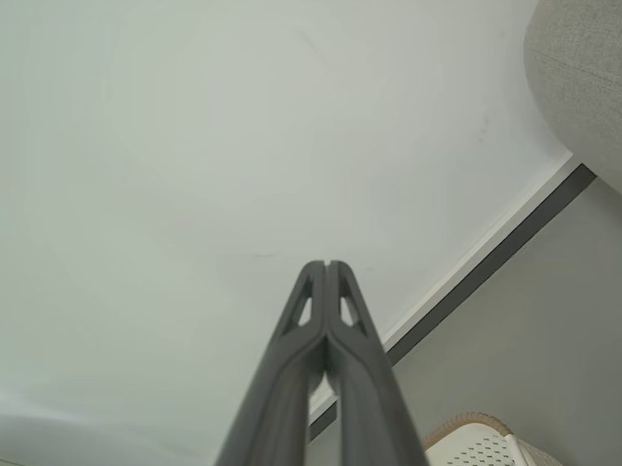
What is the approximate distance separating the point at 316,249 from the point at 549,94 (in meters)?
0.410

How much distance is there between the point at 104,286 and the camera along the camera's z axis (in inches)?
27.85

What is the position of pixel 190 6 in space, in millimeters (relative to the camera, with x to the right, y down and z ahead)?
(-142, -266, 485)

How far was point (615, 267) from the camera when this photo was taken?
519mm

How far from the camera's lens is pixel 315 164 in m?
0.592

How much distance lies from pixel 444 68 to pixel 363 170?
0.173 meters

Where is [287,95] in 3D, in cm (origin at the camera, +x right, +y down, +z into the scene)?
(-3.2, -18.2, 54.1)

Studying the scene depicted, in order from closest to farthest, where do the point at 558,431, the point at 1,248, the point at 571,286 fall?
the point at 558,431
the point at 571,286
the point at 1,248

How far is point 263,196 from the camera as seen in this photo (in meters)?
0.619

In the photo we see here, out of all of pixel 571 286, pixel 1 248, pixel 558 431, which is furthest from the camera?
pixel 1 248

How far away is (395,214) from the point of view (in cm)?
64.1

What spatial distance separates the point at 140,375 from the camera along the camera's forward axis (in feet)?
2.739

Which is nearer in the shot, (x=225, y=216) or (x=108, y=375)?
(x=225, y=216)

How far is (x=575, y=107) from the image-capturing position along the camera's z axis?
313 mm

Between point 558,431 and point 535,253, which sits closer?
point 558,431

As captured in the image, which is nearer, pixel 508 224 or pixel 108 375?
pixel 508 224

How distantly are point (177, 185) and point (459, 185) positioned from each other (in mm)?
428

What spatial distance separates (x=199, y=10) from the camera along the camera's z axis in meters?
0.487

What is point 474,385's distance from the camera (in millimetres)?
634

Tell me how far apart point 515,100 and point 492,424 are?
1.389ft

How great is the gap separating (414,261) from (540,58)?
401mm

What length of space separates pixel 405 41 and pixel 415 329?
51.4cm

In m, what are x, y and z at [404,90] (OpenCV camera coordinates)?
(0.125, -0.192, 0.539)
